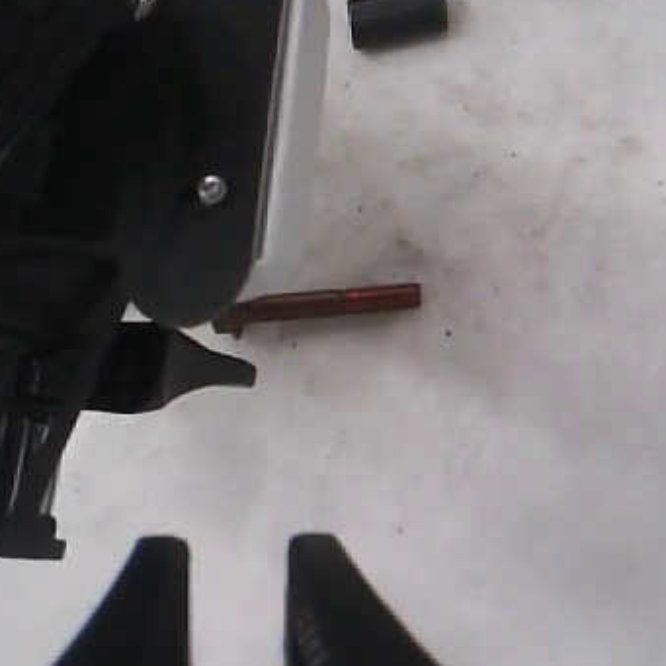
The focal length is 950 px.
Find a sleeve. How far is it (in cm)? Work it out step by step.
Position in the image: (397, 14)
Opposite edges: (350, 27), (447, 5)
Span in pixels = √((447 - 350)² + (27 - 5)²) = 99 px
Actual span ≈ 3.4 cm
Depth = focal length · actual span / span in pixels = 950 · 3.4 / 99 = 32.6 cm
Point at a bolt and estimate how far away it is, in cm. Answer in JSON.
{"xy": [315, 309], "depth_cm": 33.2}
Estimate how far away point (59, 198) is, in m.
0.19
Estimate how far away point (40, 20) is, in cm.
14.9
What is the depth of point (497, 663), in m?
0.31
